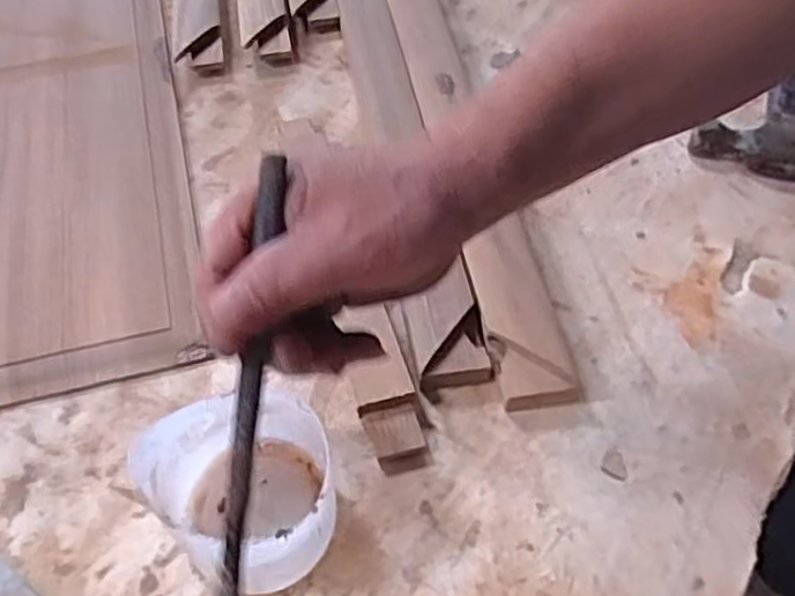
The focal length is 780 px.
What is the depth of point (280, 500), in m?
0.401
